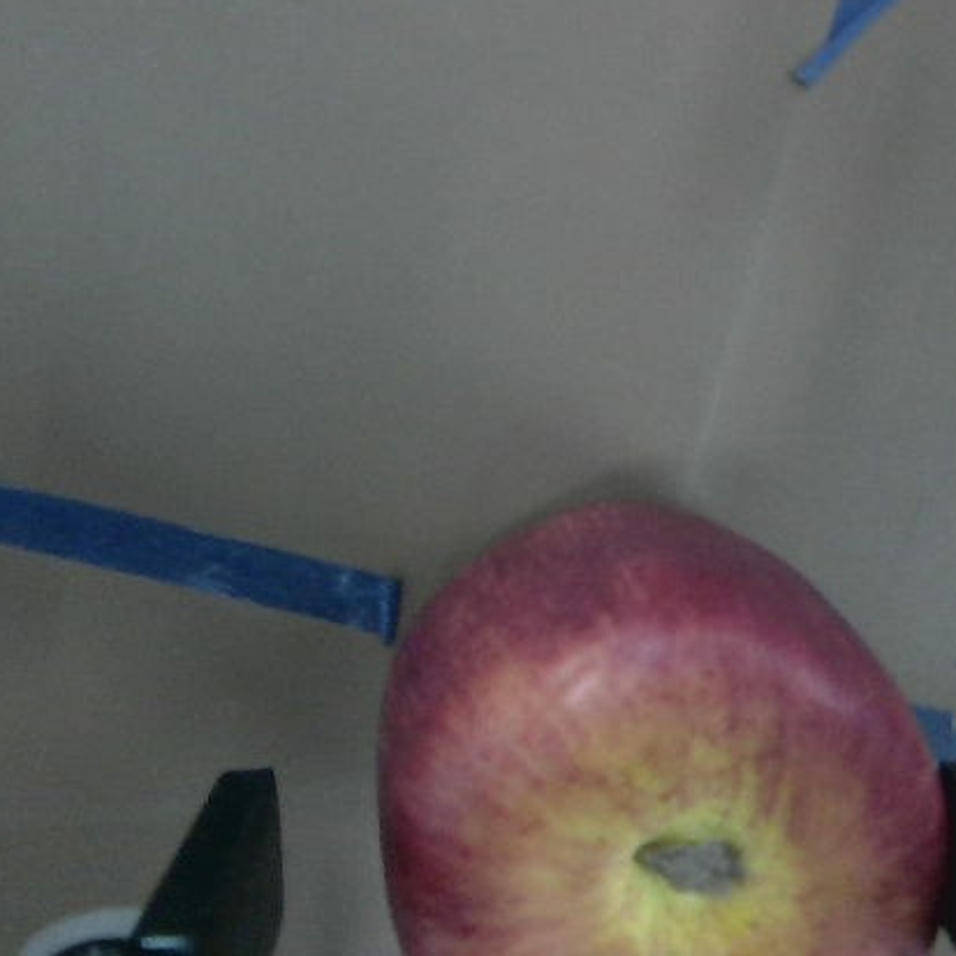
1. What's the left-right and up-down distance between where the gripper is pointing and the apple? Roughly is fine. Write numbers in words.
zero centimetres to the right, two centimetres up
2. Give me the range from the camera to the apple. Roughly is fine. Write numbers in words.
thirteen centimetres
